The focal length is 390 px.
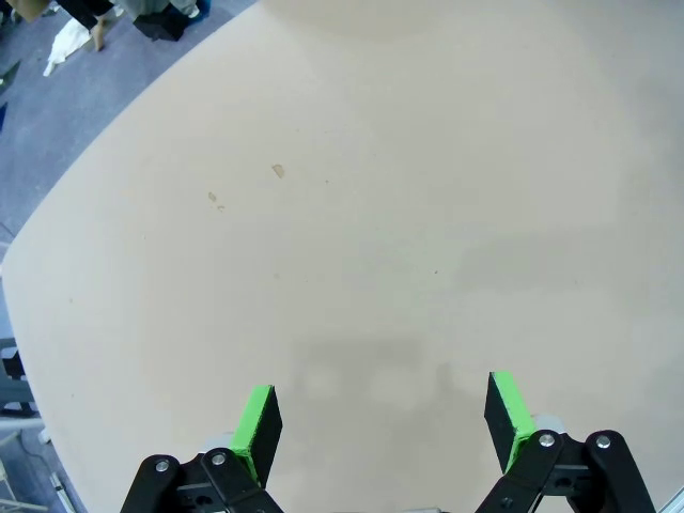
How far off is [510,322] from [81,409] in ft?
1.23

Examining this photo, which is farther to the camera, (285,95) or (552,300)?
(285,95)

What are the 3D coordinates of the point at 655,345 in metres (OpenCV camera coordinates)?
(0.219, 0.058, 0.199)

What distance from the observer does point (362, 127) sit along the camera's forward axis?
10.67 inches

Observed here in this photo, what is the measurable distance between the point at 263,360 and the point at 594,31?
388 millimetres

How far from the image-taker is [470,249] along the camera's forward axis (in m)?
0.24

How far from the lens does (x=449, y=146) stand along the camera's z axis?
0.26 m

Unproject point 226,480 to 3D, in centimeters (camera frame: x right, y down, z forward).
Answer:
(-2.9, 5.5, 8.3)

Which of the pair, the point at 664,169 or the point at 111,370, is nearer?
the point at 664,169

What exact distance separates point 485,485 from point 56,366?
0.40m

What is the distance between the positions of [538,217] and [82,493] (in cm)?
47.5

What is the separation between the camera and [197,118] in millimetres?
308

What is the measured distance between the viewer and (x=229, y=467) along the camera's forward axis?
0.09 metres

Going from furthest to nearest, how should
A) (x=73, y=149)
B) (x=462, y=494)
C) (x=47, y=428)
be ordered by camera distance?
(x=73, y=149) > (x=47, y=428) > (x=462, y=494)

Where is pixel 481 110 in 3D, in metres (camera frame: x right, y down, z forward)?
(0.103, -0.110, 0.254)

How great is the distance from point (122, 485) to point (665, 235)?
1.610 feet

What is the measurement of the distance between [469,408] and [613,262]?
0.458 feet

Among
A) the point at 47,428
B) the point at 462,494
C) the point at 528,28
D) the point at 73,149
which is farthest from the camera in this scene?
the point at 73,149

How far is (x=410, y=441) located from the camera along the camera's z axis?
0.23m

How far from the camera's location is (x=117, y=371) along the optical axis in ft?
0.94

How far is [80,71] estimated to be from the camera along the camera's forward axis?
1675mm

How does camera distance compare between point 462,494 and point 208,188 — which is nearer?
point 462,494

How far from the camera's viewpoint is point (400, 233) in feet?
0.83
